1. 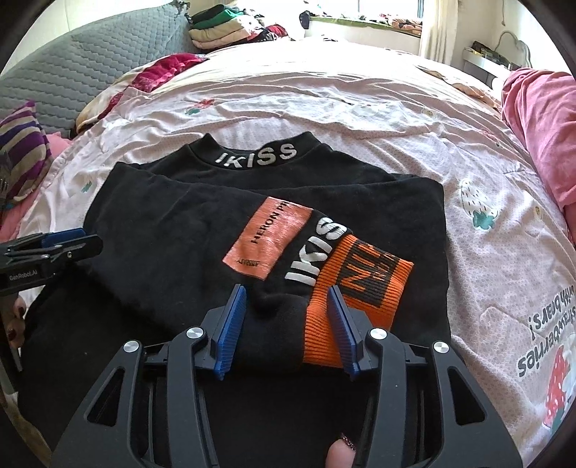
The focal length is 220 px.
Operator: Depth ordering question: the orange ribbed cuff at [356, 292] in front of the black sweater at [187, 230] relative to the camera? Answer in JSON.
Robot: {"result": true}
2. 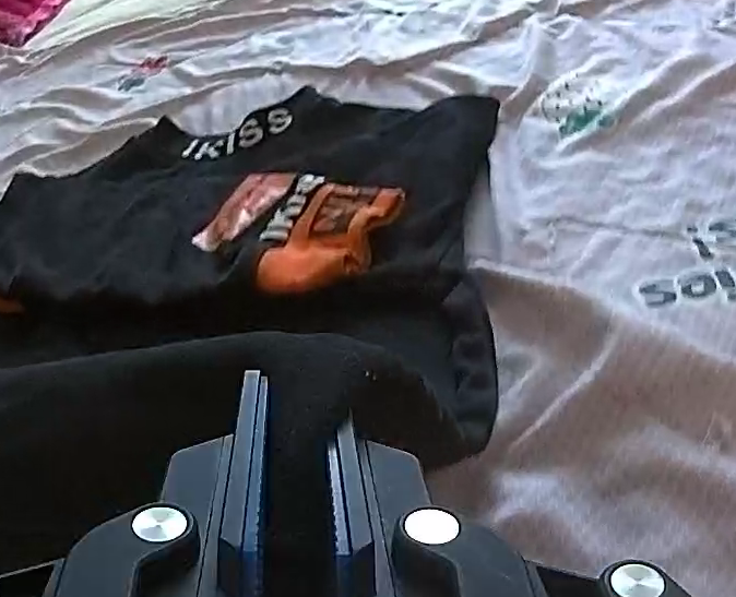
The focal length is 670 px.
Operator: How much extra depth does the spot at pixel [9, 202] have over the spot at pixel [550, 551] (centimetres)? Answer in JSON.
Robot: {"result_cm": 28.8}
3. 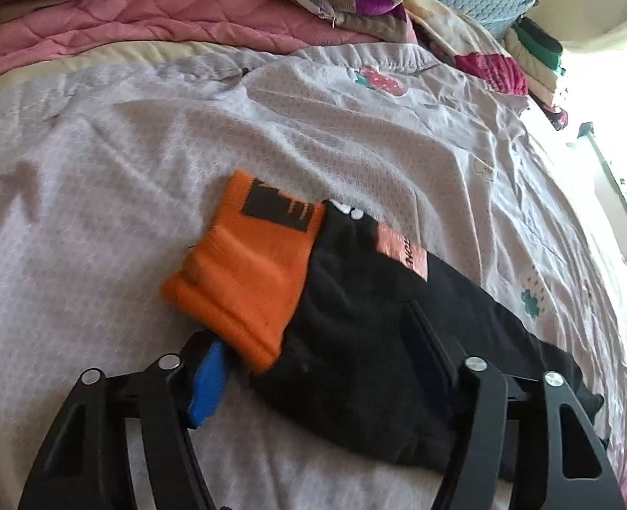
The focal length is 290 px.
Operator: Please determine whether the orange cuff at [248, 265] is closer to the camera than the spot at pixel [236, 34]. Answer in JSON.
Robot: {"result": true}
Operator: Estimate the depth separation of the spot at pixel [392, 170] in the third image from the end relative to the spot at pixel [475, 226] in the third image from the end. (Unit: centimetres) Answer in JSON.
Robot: {"result_cm": 5.5}
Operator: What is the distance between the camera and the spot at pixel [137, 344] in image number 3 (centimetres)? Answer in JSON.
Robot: {"result_cm": 8.8}
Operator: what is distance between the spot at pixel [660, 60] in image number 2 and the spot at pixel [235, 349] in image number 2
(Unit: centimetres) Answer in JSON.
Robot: {"result_cm": 38.2}
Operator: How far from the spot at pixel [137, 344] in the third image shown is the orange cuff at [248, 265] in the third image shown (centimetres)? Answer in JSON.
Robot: {"result_cm": 5.4}
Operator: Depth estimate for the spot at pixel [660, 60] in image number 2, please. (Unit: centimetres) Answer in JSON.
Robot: {"result_cm": 40.7}
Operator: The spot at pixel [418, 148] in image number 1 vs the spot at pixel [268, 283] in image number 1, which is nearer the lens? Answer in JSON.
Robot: {"result": "spot at pixel [268, 283] in image number 1"}
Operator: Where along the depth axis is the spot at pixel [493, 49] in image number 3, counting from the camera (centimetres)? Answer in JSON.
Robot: {"result_cm": 51.2}
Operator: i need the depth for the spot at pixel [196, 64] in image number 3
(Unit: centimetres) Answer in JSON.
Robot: {"result_cm": 17.0}
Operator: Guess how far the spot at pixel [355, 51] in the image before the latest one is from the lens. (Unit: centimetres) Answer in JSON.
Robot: {"result_cm": 55.4}
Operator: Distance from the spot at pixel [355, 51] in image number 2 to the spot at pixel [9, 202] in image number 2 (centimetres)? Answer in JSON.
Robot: {"result_cm": 32.3}
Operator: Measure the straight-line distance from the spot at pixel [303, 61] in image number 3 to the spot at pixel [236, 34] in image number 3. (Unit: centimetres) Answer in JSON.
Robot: {"result_cm": 7.8}
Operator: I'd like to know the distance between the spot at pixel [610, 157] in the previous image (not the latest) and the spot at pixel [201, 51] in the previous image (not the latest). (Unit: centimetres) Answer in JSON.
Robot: {"result_cm": 47.7}
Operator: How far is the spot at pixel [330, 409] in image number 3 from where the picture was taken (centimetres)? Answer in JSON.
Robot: {"result_cm": 10.4}
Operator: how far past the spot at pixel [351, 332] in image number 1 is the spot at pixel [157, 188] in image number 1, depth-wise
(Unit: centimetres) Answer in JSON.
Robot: {"result_cm": 12.3}
